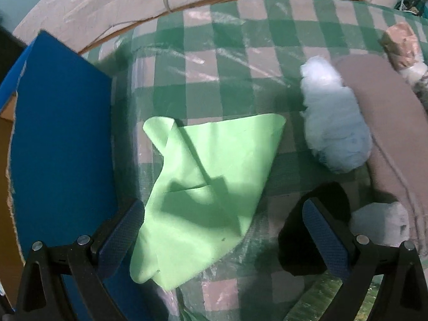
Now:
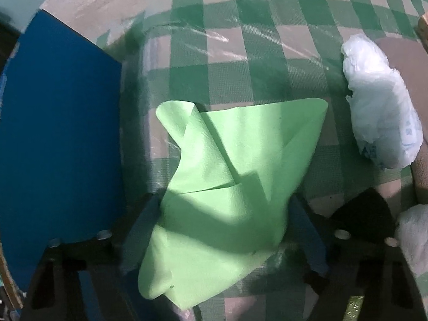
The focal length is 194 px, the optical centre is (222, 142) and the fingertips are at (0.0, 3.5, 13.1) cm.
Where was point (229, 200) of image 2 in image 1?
[201, 198]
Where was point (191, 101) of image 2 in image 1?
[172, 117]
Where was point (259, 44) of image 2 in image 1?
[230, 66]
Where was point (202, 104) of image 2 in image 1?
[181, 119]
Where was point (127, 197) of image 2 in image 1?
[118, 196]
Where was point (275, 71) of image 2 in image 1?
[242, 90]
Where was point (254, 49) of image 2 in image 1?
[225, 70]
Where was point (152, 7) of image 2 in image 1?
[139, 27]
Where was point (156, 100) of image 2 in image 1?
[143, 115]
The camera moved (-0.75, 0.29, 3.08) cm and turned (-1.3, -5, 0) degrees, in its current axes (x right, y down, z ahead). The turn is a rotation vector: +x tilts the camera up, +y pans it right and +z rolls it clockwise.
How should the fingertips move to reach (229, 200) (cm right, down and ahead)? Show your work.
In image 1: (201, 198)
Lens distortion: too large to triangulate
Depth ~ 11.1 cm
Right of the camera = (x - centre x) * depth / focal length = (229 - 222) * 11.1 / 194 = 0.4 cm
Down from the camera = (y - centre y) * depth / focal length = (200 - 142) * 11.1 / 194 = 3.3 cm
Offset = (right, down, depth) - fingertips = (0.4, 3.3, 11.1) - (0.0, 3.5, 13.1) = (0.4, -0.2, -2.0) cm
Between the fingers? yes
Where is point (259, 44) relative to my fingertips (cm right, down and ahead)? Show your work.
In image 1: (230, 66)
Lens distortion: too large to triangulate
Depth ~ 14.0 cm
Right of the camera ~ 3.0 cm
Down from the camera ~ -7.9 cm
Offset = (right, down, depth) - fingertips = (3.0, -7.9, 14.0) - (0.0, 3.5, 13.1) = (3.0, -11.4, 0.9) cm
Between the fingers? no
